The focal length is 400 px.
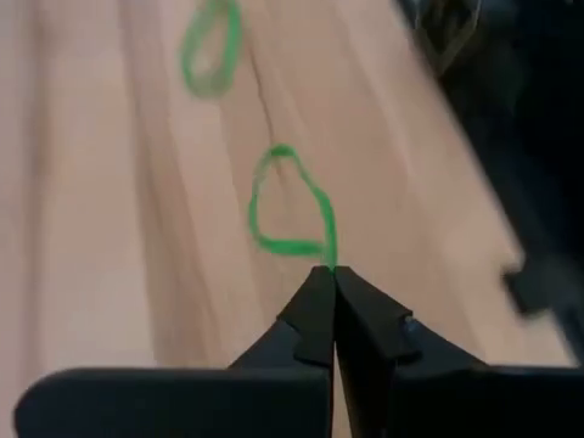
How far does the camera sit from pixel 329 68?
0.236 metres

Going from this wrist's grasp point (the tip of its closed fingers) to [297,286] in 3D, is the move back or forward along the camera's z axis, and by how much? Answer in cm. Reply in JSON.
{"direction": "forward", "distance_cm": 6.6}

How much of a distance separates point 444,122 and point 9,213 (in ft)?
0.747

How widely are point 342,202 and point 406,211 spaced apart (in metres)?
0.034

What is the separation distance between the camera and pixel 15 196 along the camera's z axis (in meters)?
0.174

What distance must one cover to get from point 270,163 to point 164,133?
56 millimetres

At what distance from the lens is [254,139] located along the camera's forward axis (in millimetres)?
206

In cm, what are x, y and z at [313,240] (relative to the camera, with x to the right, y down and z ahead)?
(1.0, 1.0, 18.6)

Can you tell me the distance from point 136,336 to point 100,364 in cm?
1.6

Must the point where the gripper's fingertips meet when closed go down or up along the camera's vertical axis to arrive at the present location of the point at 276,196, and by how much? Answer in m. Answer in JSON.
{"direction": "up", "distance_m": 0.031}

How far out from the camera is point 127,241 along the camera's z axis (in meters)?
0.173

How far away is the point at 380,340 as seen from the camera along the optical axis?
2.60 inches

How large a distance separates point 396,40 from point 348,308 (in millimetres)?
228

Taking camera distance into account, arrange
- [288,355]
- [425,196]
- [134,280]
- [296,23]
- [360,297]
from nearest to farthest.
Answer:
[288,355], [360,297], [134,280], [425,196], [296,23]

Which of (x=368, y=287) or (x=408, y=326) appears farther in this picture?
(x=368, y=287)

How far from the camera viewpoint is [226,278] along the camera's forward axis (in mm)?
172

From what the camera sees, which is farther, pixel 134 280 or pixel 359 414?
pixel 134 280

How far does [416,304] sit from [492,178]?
0.298ft

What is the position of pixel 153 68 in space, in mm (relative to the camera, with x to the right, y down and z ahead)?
(-76, -83, 217)

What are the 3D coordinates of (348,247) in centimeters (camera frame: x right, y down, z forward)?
(2.7, 1.4, 18.7)

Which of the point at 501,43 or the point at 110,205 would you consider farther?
the point at 501,43

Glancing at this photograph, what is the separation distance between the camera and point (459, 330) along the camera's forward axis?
0.177m

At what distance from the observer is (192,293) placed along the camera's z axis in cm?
16.7

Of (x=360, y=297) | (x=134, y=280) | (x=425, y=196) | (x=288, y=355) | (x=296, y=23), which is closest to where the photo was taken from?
(x=288, y=355)

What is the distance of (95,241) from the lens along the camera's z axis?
171 mm

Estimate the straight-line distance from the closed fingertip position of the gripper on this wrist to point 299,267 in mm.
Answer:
70

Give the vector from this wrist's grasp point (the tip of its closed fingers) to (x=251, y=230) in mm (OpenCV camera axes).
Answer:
(-30, -15, 74)
